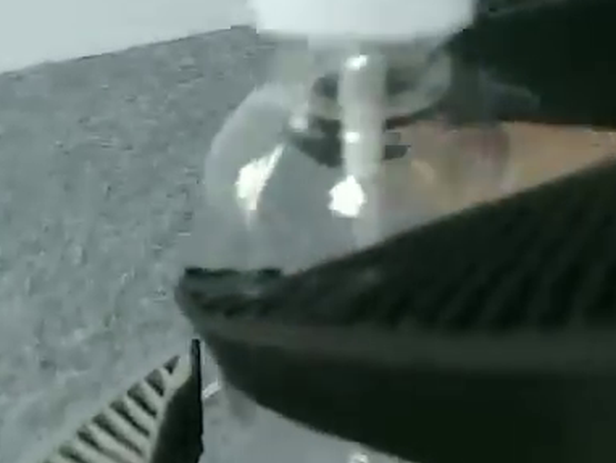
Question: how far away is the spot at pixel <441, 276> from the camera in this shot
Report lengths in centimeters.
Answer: 6.1 cm

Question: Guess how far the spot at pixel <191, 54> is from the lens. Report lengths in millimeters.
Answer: 382 mm

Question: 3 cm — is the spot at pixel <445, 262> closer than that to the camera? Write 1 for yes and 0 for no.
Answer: 0

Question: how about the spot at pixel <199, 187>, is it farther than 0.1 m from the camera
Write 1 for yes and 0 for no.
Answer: 1

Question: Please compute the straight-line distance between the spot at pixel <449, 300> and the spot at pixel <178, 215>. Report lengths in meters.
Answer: 0.258 m

